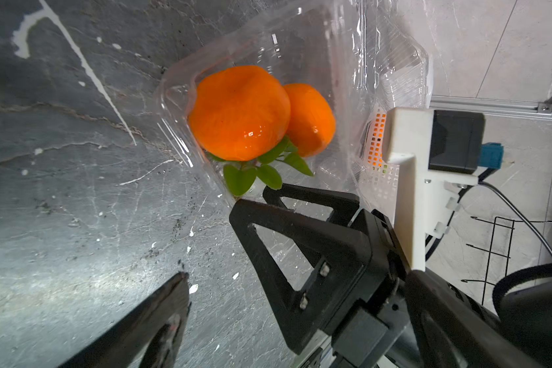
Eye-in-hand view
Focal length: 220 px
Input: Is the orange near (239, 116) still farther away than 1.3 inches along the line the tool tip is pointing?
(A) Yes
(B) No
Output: A
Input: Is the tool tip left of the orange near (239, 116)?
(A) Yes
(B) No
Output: B
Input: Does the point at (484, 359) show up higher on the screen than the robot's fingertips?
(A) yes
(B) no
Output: B
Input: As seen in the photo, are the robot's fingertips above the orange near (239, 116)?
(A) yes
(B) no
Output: B
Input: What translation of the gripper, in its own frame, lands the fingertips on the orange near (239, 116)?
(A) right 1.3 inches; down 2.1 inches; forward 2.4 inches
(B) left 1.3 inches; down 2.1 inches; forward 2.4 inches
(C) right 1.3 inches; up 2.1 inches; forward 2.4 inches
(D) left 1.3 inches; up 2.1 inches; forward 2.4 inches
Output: D
